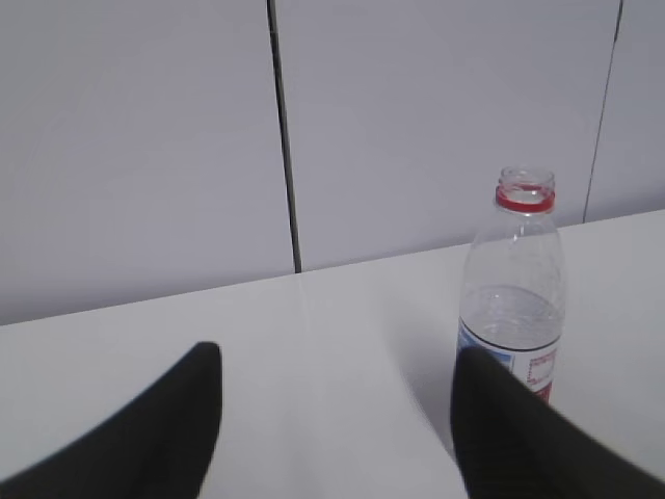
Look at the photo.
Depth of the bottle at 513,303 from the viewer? approximately 11.5 inches
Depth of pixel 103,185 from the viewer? approximately 20.4 inches
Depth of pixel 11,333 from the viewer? approximately 20.8 inches
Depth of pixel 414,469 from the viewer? approximately 14.3 inches
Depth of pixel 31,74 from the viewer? approximately 18.0 inches
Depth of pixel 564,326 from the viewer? approximately 19.6 inches
